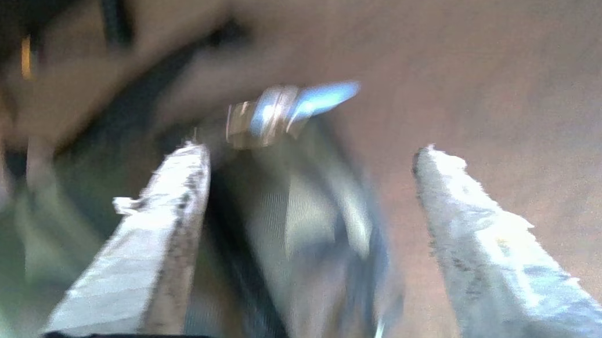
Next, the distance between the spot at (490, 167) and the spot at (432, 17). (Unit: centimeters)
approx. 10.3cm
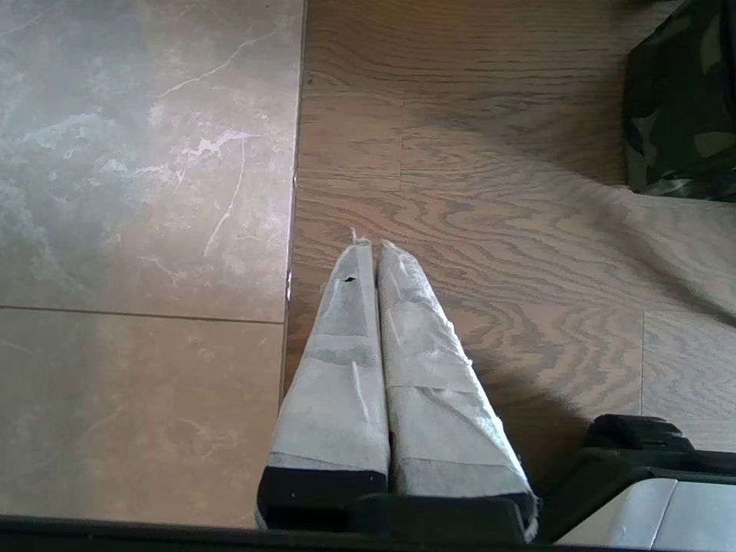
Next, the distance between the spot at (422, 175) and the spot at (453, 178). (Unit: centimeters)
approx. 3.8cm
